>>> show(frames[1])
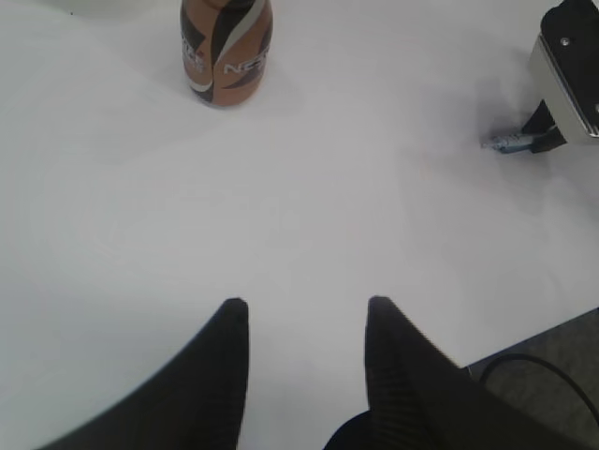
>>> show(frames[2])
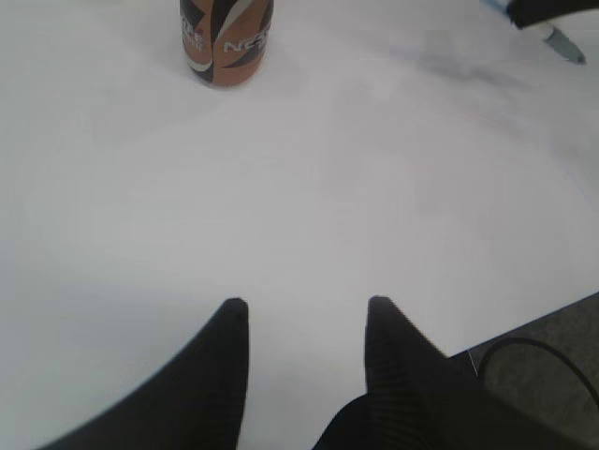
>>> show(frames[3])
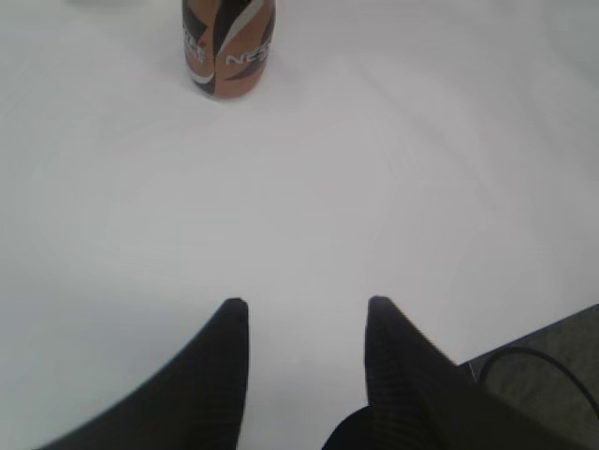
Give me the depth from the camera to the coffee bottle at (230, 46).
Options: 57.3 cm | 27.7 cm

27.7 cm

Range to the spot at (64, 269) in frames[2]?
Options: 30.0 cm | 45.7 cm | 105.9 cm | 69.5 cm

30.0 cm

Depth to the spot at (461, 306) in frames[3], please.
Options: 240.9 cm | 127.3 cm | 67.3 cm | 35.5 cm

35.5 cm

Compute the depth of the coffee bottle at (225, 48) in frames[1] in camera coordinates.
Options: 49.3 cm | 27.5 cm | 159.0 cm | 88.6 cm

27.5 cm

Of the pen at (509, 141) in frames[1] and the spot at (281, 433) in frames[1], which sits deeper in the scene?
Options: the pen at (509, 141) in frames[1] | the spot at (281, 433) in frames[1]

the pen at (509, 141) in frames[1]

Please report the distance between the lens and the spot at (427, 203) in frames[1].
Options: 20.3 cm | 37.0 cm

37.0 cm

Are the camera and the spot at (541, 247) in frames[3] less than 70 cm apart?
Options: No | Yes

Yes

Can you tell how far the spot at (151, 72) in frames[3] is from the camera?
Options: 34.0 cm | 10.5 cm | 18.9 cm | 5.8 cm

34.0 cm

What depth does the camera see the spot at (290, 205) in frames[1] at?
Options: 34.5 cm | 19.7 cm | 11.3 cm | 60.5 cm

34.5 cm

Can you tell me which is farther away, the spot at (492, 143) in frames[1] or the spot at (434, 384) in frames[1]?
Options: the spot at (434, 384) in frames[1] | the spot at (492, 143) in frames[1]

the spot at (492, 143) in frames[1]

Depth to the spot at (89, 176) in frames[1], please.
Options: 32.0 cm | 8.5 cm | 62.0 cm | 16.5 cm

32.0 cm

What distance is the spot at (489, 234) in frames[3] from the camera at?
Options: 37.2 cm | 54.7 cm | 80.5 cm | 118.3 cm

37.2 cm

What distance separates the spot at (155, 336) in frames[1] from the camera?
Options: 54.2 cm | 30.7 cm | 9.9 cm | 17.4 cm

30.7 cm

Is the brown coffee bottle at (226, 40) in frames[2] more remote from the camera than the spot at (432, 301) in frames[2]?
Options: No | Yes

No

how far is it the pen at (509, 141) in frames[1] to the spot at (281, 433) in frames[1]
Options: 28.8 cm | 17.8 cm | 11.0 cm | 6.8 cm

28.8 cm

